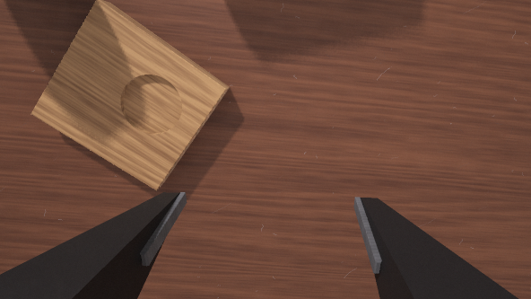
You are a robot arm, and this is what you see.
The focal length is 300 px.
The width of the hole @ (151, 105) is 3.9 cm.
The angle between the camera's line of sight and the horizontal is 73°.
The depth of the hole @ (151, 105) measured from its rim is 0.4 cm.
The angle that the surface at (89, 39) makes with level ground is 0°.
